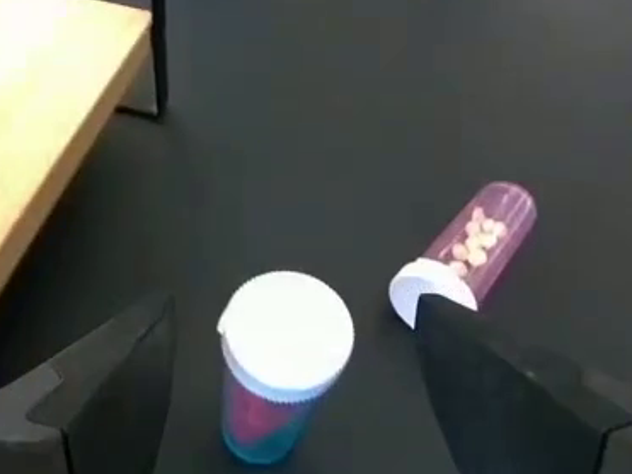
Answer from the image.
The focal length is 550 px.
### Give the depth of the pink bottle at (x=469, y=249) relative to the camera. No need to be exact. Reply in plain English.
It's 19 cm away.

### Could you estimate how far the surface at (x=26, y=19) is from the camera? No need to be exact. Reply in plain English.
18 cm or so.

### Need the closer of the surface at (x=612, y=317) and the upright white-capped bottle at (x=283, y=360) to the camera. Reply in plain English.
The upright white-capped bottle at (x=283, y=360), by the look of it.

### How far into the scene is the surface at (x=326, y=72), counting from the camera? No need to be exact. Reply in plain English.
I'd say 26 cm.

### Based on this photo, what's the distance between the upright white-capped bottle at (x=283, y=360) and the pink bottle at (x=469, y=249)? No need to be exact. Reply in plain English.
Estimated: 10 cm.

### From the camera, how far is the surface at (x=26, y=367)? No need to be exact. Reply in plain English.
16 cm or so.

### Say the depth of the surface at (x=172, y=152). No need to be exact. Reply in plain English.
Approximately 22 cm.

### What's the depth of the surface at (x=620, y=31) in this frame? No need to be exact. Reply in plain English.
Its depth is about 33 cm.

